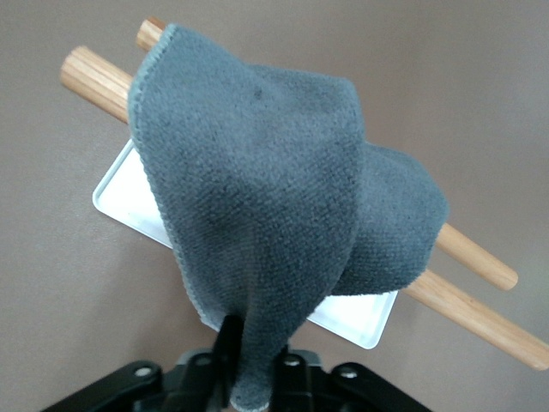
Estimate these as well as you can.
> Estimate the distance that separates point 179,327 and the cloth at 258,197. Use cm. Answer in JSON.
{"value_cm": 17}
> Estimate the distance that separates point 178,310 and point 193,249. Use cm. Answer in JSON.
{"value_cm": 13}
> Estimate the distance that separates point 159,30 and point 502,118. Use cm. Answer in JSON.
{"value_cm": 37}
> Estimate the distance that separates point 489,271 and point 446,80. Use cm. Answer in JSON.
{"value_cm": 23}
> camera to the cloth at 258,197 distance pls
Use cm. Answer in JSON.
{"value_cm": 9}
> distance camera point 179,327
Use cm. Answer in JSON.
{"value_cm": 22}
